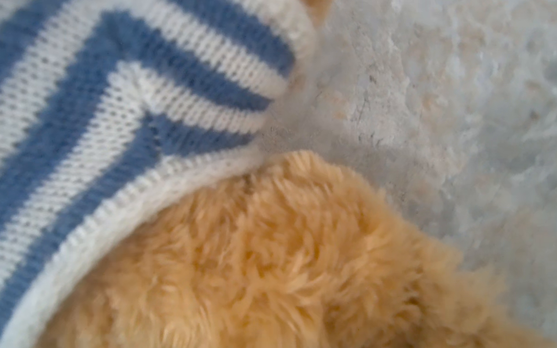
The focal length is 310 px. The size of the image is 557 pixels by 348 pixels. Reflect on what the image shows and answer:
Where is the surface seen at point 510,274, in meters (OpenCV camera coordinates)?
(0.118, 0.048, 0.157)

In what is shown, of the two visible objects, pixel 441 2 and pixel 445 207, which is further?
pixel 441 2

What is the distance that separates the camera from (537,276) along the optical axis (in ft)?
0.511

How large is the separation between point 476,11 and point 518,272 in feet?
0.475

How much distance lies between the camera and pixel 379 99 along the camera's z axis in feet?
0.620

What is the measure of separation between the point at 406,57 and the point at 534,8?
80mm

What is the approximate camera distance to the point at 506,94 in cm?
18.4

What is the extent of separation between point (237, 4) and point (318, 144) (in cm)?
12.0

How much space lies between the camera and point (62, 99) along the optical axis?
0.062m

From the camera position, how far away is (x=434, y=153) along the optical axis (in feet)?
0.582

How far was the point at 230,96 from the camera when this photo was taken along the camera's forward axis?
7.6 centimetres

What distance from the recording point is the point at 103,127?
6.4cm

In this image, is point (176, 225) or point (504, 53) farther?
point (504, 53)

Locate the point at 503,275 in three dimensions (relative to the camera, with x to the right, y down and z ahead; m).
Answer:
(0.114, 0.049, 0.157)

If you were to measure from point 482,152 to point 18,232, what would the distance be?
0.202 meters

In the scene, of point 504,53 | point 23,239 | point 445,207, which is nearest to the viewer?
point 23,239

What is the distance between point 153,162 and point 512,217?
0.592 feet

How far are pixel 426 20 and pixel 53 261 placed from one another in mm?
222

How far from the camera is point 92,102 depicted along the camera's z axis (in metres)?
0.063

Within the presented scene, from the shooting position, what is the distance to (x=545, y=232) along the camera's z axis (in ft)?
0.529

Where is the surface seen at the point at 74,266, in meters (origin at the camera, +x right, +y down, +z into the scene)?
(-0.043, 0.018, 0.062)

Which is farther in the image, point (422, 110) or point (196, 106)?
point (422, 110)

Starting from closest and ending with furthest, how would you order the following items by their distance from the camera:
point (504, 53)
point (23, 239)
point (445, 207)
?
point (23, 239) < point (445, 207) < point (504, 53)
